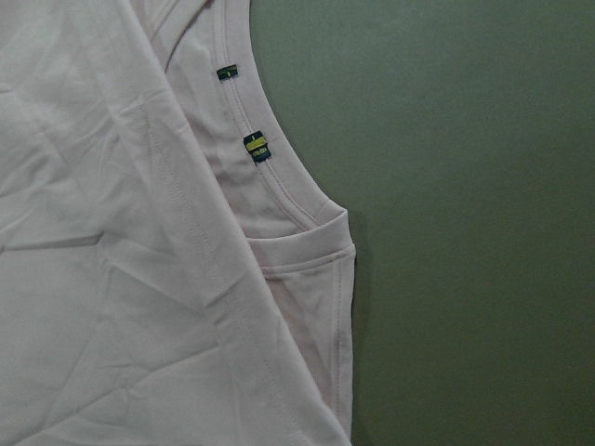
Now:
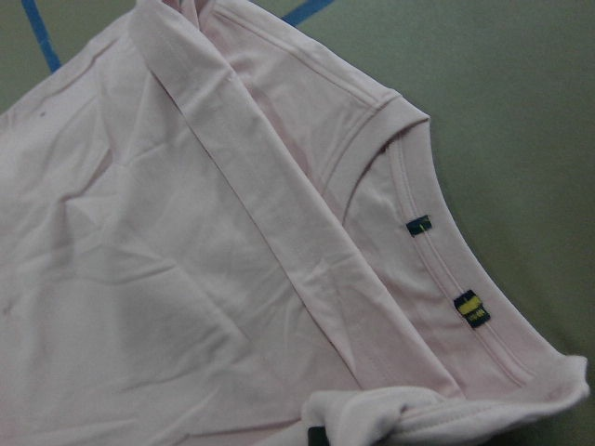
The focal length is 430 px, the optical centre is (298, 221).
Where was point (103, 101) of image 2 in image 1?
out of view
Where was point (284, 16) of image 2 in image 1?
out of view
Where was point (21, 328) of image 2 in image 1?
out of view
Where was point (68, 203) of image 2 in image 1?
out of view
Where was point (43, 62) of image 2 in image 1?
out of view
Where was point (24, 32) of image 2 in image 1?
out of view
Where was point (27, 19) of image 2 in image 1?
out of view
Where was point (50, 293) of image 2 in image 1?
out of view
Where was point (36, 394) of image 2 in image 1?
out of view
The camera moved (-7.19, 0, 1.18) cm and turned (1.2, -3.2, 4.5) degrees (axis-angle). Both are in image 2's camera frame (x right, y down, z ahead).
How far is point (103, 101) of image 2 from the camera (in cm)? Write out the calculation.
Same point in image 1: out of view, so can't triangulate
Estimated depth ≈ 29.4 cm
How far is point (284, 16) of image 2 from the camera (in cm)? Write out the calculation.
Same point in image 1: out of view, so can't triangulate
Estimated depth ≈ 26.4 cm
